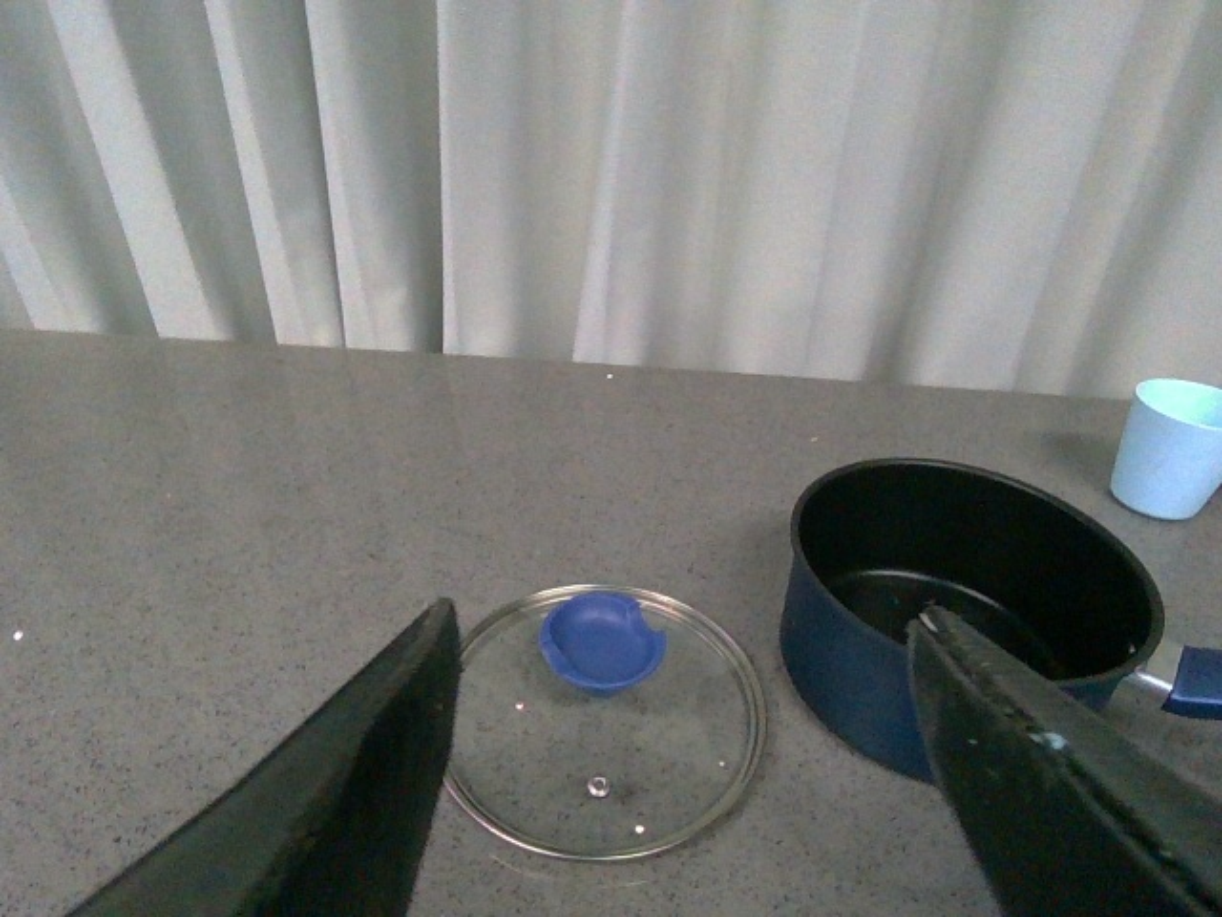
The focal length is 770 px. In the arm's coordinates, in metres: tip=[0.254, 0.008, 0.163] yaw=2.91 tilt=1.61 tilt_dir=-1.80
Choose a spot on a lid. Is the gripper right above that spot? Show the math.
Lid: at (602, 717)
Going straight down, the gripper lands: below the picture
Error right in the picture: about -0.005 m
Error up in the picture: about 0.202 m
Picture right, in the arm's axes = (cos(yaw), sin(yaw)) = (cos(2.91), sin(2.91)) = (-0.973, 0.230)
Picture up, in the arm's axes = (-sin(yaw), cos(yaw)) = (-0.230, -0.973)
Move = error right * picture right + error up * picture up = -0.005 * (-0.973, 0.230) + 0.202 * (-0.230, -0.973) = (-0.042, -0.198) m
Goal = tip + move = (0.254, 0.008) + (-0.042, -0.198) = (0.212, -0.190) m
Distance to move = sqrt((-0.042)^2 + (-0.198)^2) = 0.202 m
Lined up (within 0.02 m)? 0.202 >= 0.02, so no
